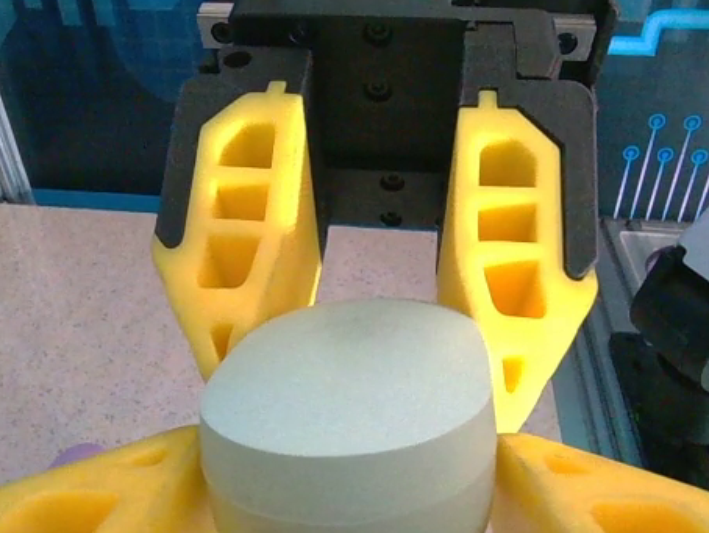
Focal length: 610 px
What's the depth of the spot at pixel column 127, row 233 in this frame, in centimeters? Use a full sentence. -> In camera coordinates, the spot at pixel column 127, row 233 has a depth of 71.4 cm.
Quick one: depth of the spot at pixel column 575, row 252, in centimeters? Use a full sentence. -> The estimated depth of the spot at pixel column 575, row 252 from the camera is 10.6 cm.
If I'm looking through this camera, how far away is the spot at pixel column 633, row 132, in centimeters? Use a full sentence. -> The spot at pixel column 633, row 132 sits 66.0 cm from the camera.
